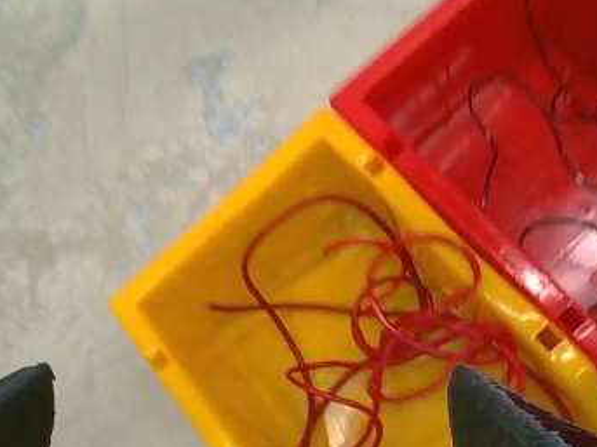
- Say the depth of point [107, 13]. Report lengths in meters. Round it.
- 0.42 meters
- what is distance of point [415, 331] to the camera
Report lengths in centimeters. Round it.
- 29 centimeters
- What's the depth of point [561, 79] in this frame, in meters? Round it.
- 0.32 meters
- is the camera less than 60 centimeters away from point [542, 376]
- yes
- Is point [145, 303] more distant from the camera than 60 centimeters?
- no
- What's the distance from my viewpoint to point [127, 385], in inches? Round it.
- 13 inches
